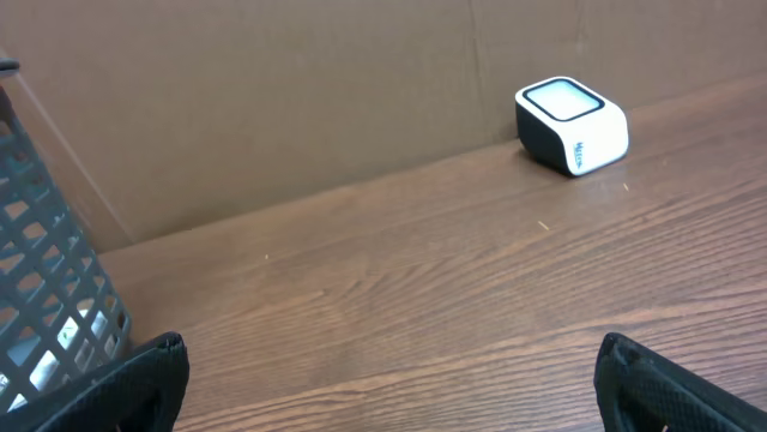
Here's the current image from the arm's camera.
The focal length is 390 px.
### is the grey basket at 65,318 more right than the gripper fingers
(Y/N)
N

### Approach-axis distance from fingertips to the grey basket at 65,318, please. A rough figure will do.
16 cm

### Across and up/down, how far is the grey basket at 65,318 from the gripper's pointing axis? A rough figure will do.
left by 24 cm, down by 12 cm

